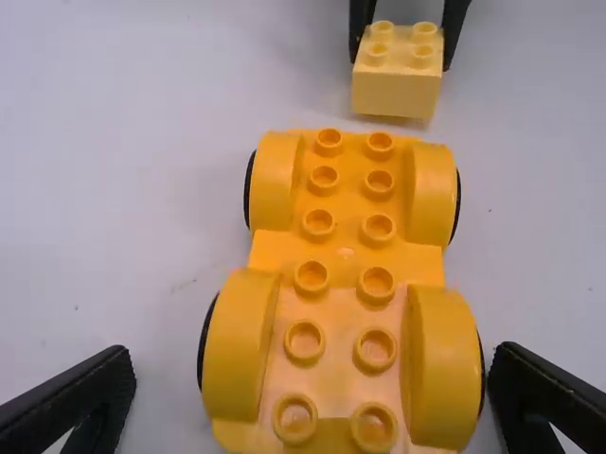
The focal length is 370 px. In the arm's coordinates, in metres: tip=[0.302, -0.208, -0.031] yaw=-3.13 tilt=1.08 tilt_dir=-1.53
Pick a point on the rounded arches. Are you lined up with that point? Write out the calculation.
Rounded arches: at (443, 364)
Where the gripper would land if it went straight down: (312, 364)
Offset right in the image ≈ 0.027 m
Offset up in the image ≈ -0.006 m
Image right, in the arm's axes = (cos(yaw), sin(yaw)) = (cos(-3.13), sin(-3.13)) = (-1.000, -0.012)
Image up, in the arm's axes = (-sin(yaw), cos(yaw)) = (0.012, -1.000)
Move = offset right × image right + offset up × image up = 0.027 × (-1.000, -0.012) + (-0.006) × (0.012, -1.000) = (-0.027, 0.006) m
Goal = tip + move = (0.302, -0.208) + (-0.027, 0.006) = (0.275, -0.202) m
Distance to move = √((-0.027)² + 0.006²) = 0.028 m
Lined up (within 0.02 m)? 0.028 ≥ 0.02, so no
